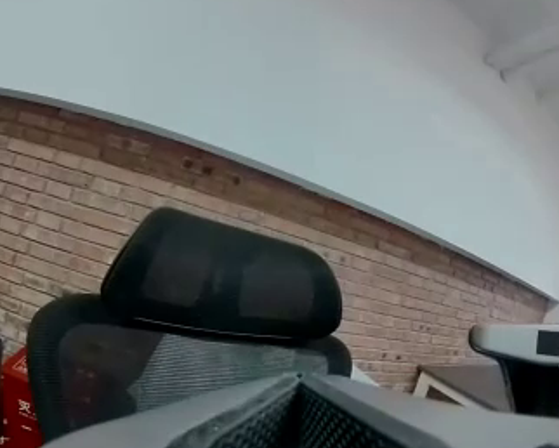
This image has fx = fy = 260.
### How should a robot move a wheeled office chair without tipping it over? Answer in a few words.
Push it slowly and low down

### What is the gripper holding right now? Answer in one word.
Nothing

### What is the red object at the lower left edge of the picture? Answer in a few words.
A red box with white markings

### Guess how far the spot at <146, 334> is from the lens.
31.2 centimetres

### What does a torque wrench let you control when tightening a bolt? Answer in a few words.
How much torque is applied

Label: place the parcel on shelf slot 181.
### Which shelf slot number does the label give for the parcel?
The label says the parcel goes in slot 181.

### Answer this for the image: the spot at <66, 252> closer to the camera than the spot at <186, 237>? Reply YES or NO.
NO

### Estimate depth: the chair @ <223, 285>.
35.1 centimetres

